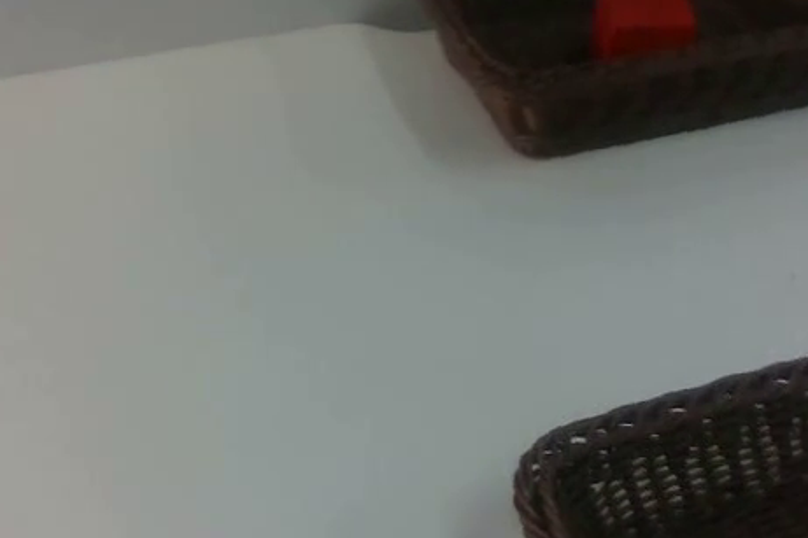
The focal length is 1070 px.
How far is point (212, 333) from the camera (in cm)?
56.2
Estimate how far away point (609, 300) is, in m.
0.57
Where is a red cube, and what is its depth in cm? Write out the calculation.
Location: (644, 18)
Endpoints: (595, 20), (694, 20)
Size in pixels = 694 - 595 = 99 px
True size ≈ 5.8 cm
Distance from the camera = focal length · true size / size in pixels = 1070 · 5.8 / 99 = 62.7 cm
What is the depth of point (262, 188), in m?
0.64
